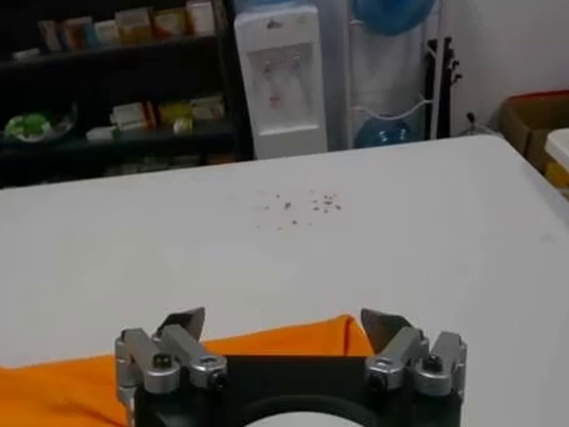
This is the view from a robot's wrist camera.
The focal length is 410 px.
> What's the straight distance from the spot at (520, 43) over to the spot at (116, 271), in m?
1.973 metres.
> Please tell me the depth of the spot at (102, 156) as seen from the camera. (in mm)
2082 millimetres.
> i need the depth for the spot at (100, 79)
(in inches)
75.0 inches.
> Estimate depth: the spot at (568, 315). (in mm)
368 millimetres.
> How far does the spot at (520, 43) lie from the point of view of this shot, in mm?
1814 millimetres.
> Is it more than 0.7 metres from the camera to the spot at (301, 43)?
Yes.
